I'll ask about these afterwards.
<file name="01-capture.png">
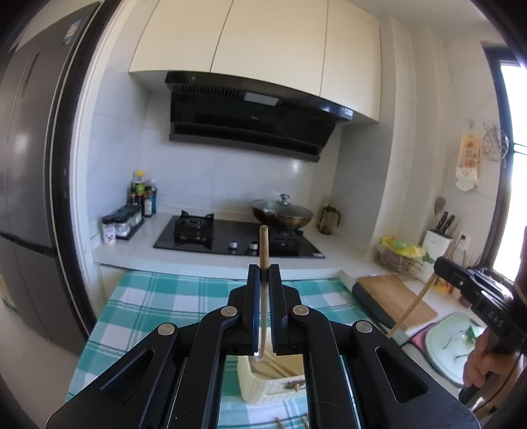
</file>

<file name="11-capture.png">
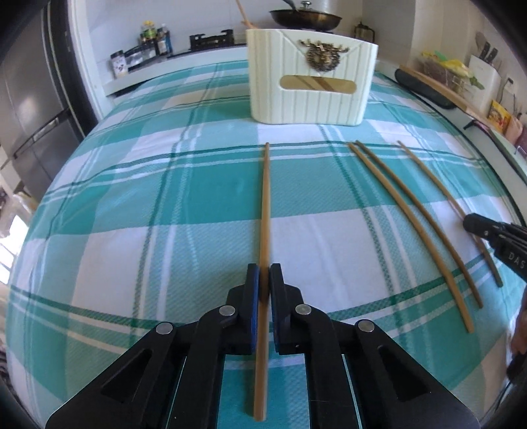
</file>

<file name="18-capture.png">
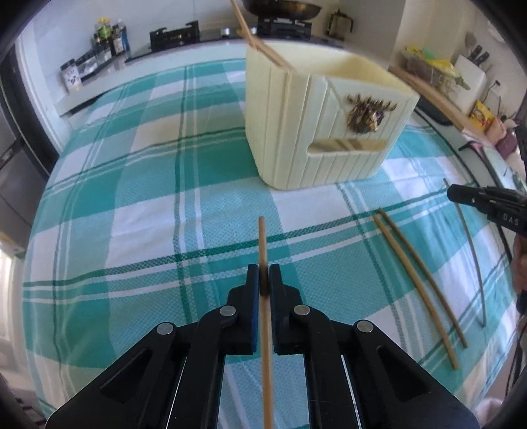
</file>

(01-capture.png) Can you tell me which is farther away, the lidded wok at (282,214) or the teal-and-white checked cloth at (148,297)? The lidded wok
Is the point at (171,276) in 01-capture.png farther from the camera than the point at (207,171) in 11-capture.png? Yes
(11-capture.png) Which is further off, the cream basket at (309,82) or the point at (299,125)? The point at (299,125)
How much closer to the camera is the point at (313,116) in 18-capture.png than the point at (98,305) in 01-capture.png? 17.8 inches
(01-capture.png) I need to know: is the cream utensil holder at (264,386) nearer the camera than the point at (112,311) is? Yes
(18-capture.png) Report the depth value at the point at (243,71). 15.5 inches
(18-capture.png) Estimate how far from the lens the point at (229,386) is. 4.5 inches
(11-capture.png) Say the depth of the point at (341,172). 7.2 inches
